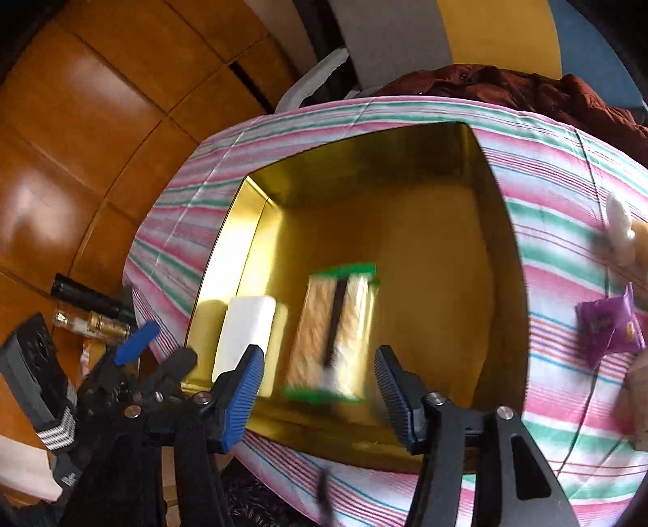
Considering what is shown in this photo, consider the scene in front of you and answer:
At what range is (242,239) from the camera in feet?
0.97

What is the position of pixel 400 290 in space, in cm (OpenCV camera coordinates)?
(6.8, 0.6, 19.9)

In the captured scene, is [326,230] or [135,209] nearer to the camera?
[326,230]

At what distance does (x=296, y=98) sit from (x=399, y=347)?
676 millimetres

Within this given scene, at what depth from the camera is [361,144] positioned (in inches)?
9.17

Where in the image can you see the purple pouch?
(608,328)

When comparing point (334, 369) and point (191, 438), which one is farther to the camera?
point (334, 369)

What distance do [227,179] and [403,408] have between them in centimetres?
48.4

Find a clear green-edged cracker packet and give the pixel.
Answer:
(334,328)

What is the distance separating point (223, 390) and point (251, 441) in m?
0.17

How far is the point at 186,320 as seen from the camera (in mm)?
322

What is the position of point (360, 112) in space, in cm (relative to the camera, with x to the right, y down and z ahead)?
(6.9, -27.5, 33.0)

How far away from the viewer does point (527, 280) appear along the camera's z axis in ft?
0.49

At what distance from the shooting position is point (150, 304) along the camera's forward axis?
15.64 inches

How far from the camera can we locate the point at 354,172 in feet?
0.89

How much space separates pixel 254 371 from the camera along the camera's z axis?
0.10 meters

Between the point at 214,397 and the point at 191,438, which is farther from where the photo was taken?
the point at 214,397

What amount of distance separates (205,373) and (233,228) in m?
0.17

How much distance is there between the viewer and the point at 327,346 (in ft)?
0.64
